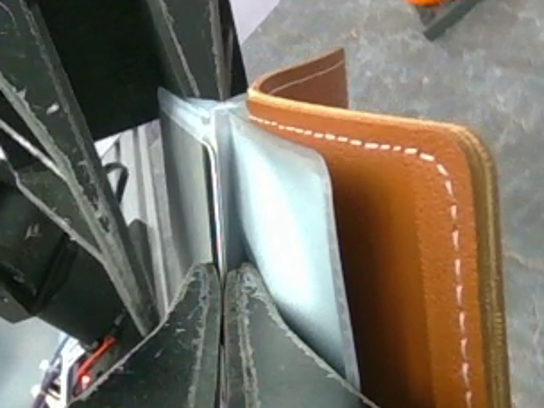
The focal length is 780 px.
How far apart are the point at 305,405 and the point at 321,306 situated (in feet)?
0.11

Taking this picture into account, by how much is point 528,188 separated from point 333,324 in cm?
27.0

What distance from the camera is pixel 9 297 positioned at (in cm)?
50.9

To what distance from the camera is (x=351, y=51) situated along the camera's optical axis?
55.7 cm

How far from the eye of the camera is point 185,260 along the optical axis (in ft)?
0.60

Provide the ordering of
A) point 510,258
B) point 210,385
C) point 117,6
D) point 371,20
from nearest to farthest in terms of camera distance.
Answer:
point 210,385 < point 117,6 < point 510,258 < point 371,20

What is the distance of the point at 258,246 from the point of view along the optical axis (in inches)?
5.53

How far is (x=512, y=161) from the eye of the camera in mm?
374

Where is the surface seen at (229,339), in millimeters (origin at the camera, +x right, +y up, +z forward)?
(-6, -18, 104)

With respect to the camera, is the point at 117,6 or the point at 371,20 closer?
the point at 117,6

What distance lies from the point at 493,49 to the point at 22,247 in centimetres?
31.8

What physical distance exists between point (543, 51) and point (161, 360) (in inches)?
14.10

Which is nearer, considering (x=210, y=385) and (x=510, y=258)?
(x=210, y=385)

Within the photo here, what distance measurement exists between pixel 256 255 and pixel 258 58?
556 millimetres

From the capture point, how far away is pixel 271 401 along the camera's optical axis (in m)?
0.08

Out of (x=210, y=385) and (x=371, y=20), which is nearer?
(x=210, y=385)

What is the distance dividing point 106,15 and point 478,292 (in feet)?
0.47

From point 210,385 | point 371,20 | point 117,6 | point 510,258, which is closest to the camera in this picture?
point 210,385

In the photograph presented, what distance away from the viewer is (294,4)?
68.7cm

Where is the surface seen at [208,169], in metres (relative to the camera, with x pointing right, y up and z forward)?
(-0.013, 0.007, 0.159)

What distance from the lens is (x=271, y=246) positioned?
0.13m

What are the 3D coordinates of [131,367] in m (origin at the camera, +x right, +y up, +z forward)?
(-0.017, -0.020, 0.093)

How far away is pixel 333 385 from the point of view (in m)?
0.09
